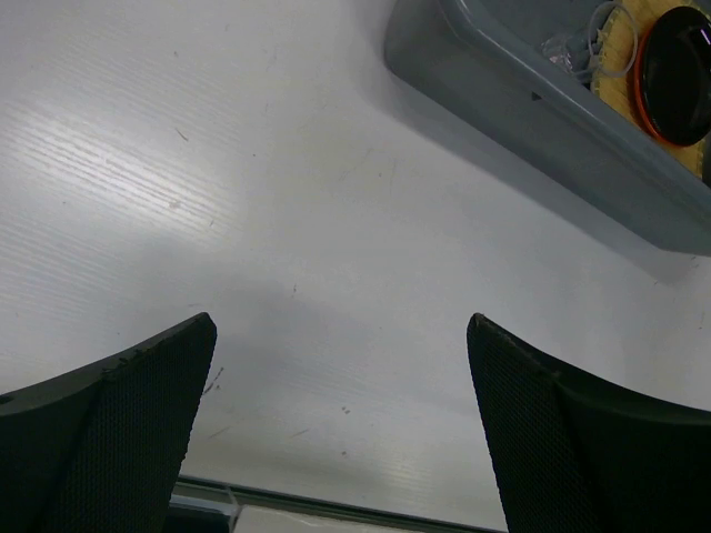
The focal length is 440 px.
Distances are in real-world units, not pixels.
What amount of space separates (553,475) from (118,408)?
0.09 m

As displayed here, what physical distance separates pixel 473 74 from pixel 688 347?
52.1 centimetres

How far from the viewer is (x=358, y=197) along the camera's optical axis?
379 mm

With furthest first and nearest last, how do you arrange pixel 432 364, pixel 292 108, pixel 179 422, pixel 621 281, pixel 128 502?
pixel 621 281, pixel 432 364, pixel 292 108, pixel 179 422, pixel 128 502

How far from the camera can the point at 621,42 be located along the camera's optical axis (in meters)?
0.48

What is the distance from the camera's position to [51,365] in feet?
0.97

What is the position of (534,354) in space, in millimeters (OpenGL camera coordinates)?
(43, -20, -103)

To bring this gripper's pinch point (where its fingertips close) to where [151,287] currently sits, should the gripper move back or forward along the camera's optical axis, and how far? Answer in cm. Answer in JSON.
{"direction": "forward", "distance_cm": 16.9}

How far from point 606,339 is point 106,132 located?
555 mm

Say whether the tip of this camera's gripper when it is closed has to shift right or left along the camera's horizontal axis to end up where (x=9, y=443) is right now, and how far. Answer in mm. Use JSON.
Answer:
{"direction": "left", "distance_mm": 44}

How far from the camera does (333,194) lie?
1.214ft

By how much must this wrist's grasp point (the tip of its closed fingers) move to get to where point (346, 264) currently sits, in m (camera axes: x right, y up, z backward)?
(-0.002, 0.022, -0.230)

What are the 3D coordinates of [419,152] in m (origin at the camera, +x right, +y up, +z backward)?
(0.058, 0.108, -0.399)

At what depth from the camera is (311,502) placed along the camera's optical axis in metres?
0.39

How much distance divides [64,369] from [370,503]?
285mm

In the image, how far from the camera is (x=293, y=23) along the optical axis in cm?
34.5

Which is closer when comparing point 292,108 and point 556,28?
point 292,108

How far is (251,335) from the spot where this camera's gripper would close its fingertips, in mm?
219

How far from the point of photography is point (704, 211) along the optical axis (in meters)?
0.36

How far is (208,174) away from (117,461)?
27.1 centimetres

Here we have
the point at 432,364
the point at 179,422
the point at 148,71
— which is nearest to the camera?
the point at 179,422

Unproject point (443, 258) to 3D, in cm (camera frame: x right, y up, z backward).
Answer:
(8.5, 1.2, -41.9)

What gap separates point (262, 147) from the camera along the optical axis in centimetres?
34.3

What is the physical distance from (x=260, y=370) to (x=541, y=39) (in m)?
0.43

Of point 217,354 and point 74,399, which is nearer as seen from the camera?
point 74,399

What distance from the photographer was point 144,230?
314 millimetres

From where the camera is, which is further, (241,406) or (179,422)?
(241,406)
